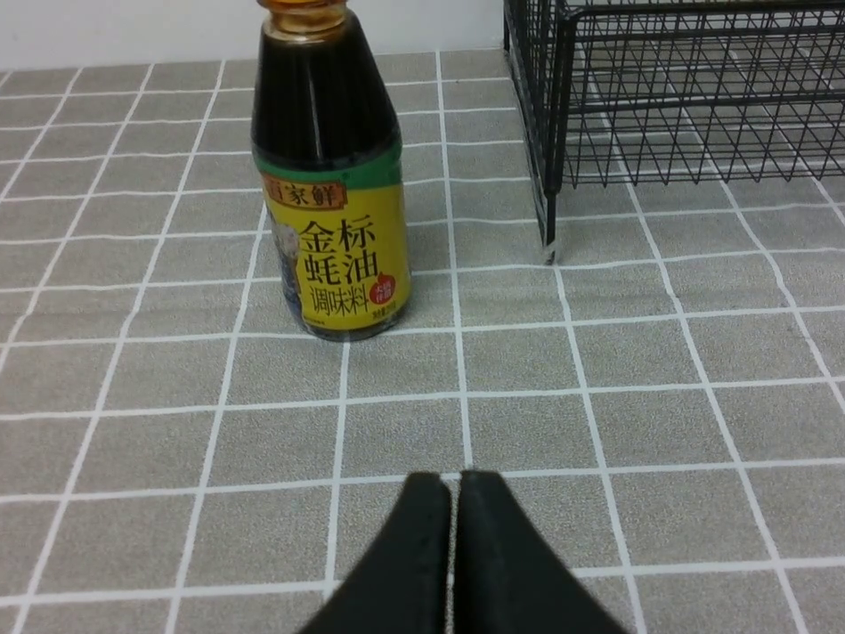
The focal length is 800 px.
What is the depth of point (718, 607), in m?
0.25
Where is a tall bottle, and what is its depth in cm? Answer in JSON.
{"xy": [324, 118], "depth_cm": 27.9}
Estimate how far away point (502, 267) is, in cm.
38.7
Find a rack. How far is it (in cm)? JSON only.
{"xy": [831, 74], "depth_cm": 50.9}
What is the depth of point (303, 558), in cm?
27.1
